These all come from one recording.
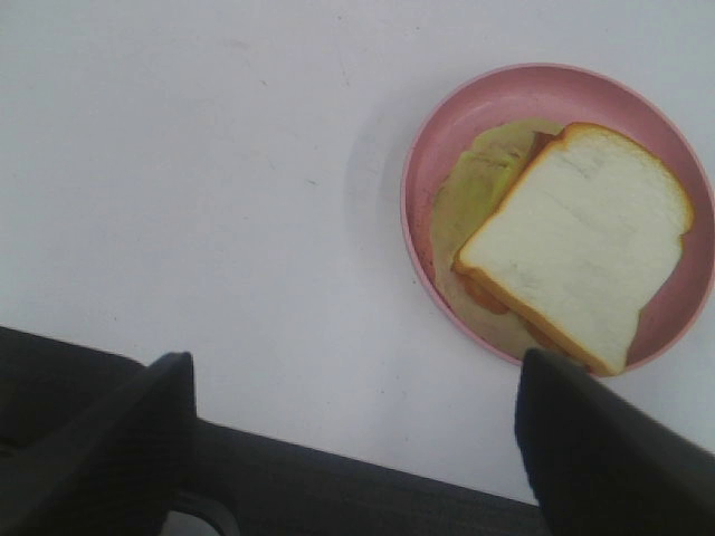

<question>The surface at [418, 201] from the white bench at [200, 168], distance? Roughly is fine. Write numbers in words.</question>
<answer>Fifteen centimetres</answer>
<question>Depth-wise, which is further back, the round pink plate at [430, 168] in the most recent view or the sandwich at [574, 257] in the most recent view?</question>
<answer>The round pink plate</answer>
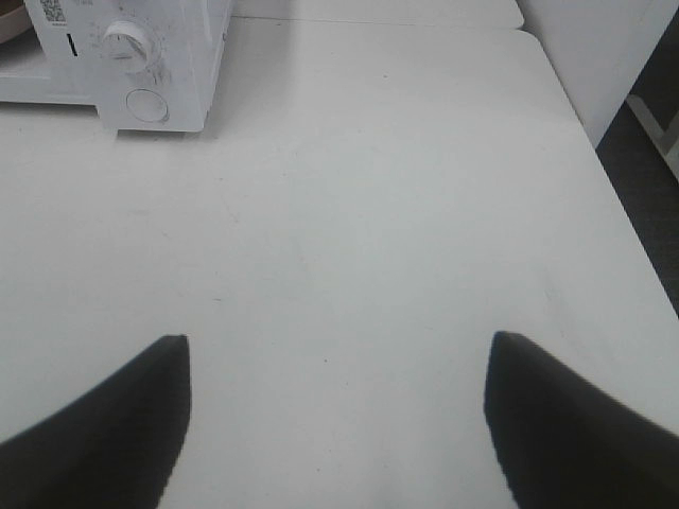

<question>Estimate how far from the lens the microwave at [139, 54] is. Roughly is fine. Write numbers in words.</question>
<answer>Forty-two centimetres</answer>
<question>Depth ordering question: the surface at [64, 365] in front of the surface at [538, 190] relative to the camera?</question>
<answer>Yes</answer>
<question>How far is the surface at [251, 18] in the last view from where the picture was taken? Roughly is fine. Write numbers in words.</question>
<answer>Sixty-eight centimetres</answer>
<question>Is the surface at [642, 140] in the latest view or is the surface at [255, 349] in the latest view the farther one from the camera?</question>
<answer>The surface at [642, 140] in the latest view</answer>
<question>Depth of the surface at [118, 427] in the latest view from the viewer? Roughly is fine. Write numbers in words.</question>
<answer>Eight centimetres</answer>
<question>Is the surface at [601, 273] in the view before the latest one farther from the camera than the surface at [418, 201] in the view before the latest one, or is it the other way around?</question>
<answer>The surface at [418, 201] in the view before the latest one</answer>
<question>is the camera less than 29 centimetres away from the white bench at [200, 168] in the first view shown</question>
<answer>No</answer>
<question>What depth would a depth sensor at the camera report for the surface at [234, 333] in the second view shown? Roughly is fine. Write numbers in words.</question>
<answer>Thirty-nine centimetres</answer>
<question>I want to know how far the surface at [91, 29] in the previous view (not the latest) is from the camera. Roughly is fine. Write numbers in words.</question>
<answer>Forty centimetres</answer>
